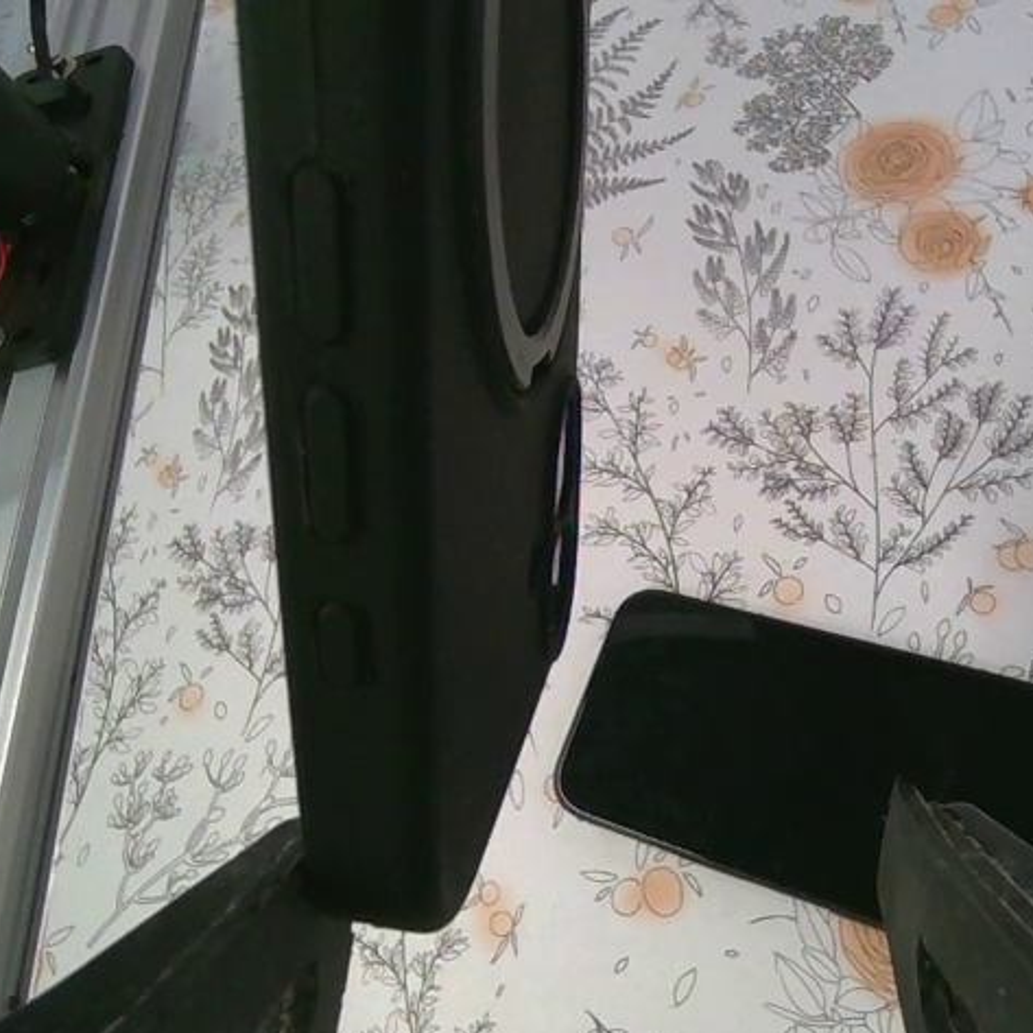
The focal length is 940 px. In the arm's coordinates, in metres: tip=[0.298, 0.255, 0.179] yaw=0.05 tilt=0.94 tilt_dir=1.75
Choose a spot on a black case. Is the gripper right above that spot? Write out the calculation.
Black case: at (422, 392)
Where the gripper would land: (759, 963)
Error right in the picture ~ -0.008 m
Error up in the picture ~ 0.027 m
Picture right, in the arm's axes = (cos(yaw), sin(yaw)) = (cos(0.05), sin(0.05)) = (0.999, 0.050)
Picture up, in the arm's axes = (-sin(yaw), cos(yaw)) = (-0.050, 0.999)
Move = error right * picture right + error up * picture up = -0.008 * (0.999, 0.050) + 0.027 * (-0.050, 0.999) = (-0.009, 0.027) m
New position = tip + move = (0.298, 0.255) + (-0.009, 0.027) = (0.289, 0.282) m
Length of the move = sqrt((-0.009)**2 + 0.027**2) = 0.028 m
Lined up (within 0.02 m)? 0.028 >= 0.02, so no
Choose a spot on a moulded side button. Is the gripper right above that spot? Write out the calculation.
Moulded side button: at (319, 195)
Where the gripper would land: (759, 963)
Error right in the picture ~ -0.010 m
Error up in the picture ~ 0.036 m
Picture right, in the arm's axes = (cos(yaw), sin(yaw)) = (cos(0.05), sin(0.05)) = (0.999, 0.050)
Picture up, in the arm's axes = (-sin(yaw), cos(yaw)) = (-0.050, 0.999)
Move = error right * picture right + error up * picture up = -0.010 * (0.999, 0.050) + 0.036 * (-0.050, 0.999) = (-0.012, 0.035) m
New position = tip + move = (0.298, 0.255) + (-0.012, 0.035) = (0.286, 0.290) m
Length of the move = sqrt((-0.012)**2 + 0.035**2) = 0.037 m
Lined up (within 0.02 m)? 0.037 >= 0.02, so no
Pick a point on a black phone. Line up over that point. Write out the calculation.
Black phone: at (756, 721)
Where the gripper would land: (759, 963)
Error right in the picture ~ 0.003 m
Error up in the picture ~ 0.061 m
Picture right, in the arm's axes = (cos(yaw), sin(yaw)) = (cos(0.05), sin(0.05)) = (0.999, 0.050)
Picture up, in the arm's axes = (-sin(yaw), cos(yaw)) = (-0.050, 0.999)
Move = error right * picture right + error up * picture up = 0.003 * (0.999, 0.050) + 0.061 * (-0.050, 0.999) = (0.000, 0.061) m
New position = tip + move = (0.298, 0.255) + (0.000, 0.061) = (0.298, 0.316) m
Length of the move = sqrt(0.000**2 + 0.061**2) = 0.061 m
Lined up already (within 0.02 m)? 0.061 >= 0.02, so no
